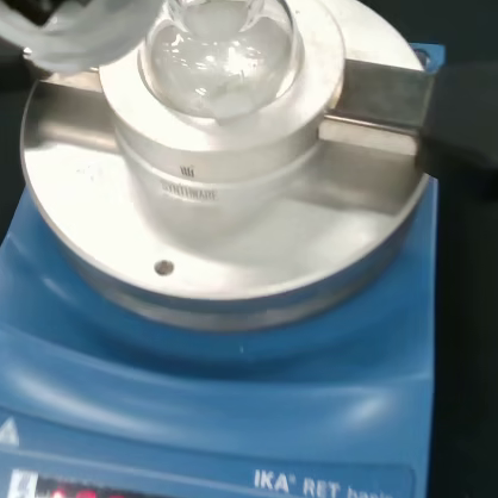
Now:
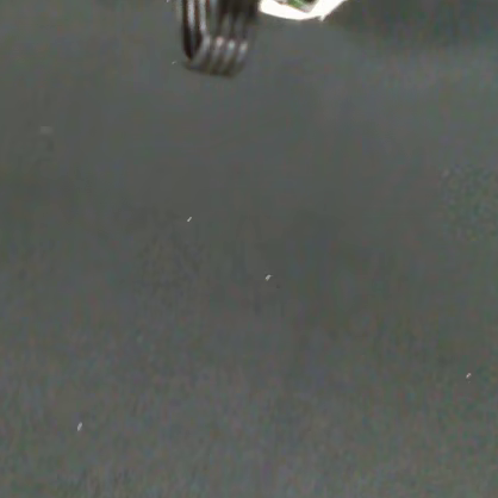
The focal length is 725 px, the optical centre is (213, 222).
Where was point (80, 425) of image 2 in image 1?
out of view
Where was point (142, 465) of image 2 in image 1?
out of view
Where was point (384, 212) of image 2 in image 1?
out of view
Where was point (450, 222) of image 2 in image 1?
out of view
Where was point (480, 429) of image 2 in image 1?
out of view
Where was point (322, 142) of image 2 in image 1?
out of view
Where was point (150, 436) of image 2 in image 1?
out of view
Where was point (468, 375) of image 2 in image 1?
out of view
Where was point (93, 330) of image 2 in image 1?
out of view
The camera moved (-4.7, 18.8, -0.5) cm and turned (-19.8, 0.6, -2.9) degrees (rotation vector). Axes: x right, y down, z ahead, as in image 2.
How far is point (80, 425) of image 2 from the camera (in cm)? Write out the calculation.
Same point in image 1: out of view, so can't triangulate
Depth ≈ 26.0 cm
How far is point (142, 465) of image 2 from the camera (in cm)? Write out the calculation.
Same point in image 1: out of view, so can't triangulate
Depth ≈ 25.7 cm
